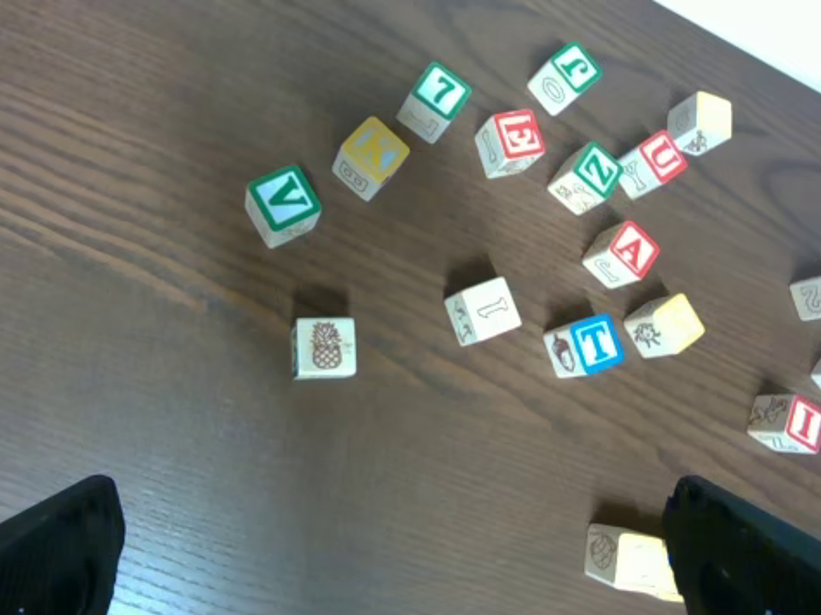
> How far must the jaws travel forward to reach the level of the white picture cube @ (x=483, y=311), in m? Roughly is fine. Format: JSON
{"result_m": 0.22}
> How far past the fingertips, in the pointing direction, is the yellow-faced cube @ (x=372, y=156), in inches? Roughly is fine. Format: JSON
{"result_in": 10}
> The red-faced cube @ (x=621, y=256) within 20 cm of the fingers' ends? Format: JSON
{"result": false}
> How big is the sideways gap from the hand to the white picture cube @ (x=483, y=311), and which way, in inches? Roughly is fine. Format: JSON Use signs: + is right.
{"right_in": 2}
